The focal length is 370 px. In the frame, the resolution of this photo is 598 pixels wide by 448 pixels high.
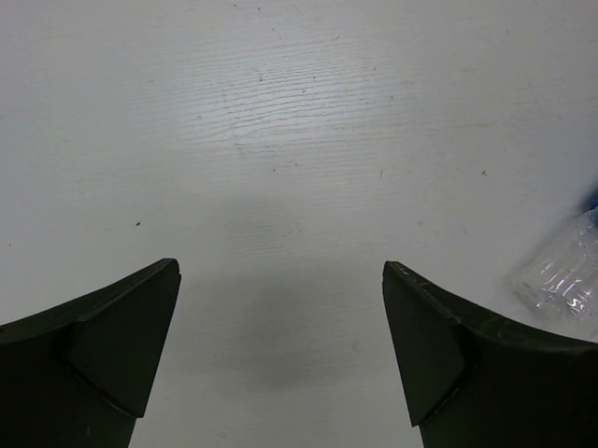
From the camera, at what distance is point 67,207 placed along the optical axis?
11.64 inches

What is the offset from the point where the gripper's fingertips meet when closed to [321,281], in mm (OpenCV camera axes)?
(31, 29, 165)

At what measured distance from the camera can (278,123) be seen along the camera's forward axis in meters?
0.297

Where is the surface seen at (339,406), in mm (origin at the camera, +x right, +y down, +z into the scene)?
(43, 162, 329)

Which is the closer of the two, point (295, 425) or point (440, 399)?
point (440, 399)

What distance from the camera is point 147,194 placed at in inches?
11.74

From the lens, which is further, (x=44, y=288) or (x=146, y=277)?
(x=44, y=288)

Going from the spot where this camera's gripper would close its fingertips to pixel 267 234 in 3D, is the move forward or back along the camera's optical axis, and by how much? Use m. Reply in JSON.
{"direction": "forward", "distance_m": 0.158}

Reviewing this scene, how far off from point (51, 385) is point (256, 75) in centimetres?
26.8

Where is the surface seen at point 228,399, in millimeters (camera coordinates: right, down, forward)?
(-56, 152, 322)

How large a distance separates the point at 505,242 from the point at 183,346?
295mm

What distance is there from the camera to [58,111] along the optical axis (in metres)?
0.287

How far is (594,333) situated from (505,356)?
37.3 centimetres

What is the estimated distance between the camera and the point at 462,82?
0.990ft

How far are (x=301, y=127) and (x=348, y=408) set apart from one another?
9.88 inches

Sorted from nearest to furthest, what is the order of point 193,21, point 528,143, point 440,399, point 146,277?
point 440,399 < point 146,277 < point 193,21 < point 528,143

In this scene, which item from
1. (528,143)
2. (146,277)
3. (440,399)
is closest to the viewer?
(440,399)

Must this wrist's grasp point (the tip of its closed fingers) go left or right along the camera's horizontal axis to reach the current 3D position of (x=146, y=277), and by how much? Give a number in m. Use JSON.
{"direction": "left", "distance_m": 0.043}

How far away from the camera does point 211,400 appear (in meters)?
0.322

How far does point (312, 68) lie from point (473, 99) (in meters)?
0.137

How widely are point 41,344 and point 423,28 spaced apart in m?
0.330

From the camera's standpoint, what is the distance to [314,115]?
0.298 m

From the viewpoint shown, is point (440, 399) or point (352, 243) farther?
point (352, 243)

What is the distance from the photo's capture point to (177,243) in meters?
0.304

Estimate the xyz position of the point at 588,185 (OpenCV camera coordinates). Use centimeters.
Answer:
(26.0, -3.7, 31.8)

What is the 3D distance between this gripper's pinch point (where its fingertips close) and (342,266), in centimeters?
17.2

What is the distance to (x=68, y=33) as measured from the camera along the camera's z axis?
0.281 metres
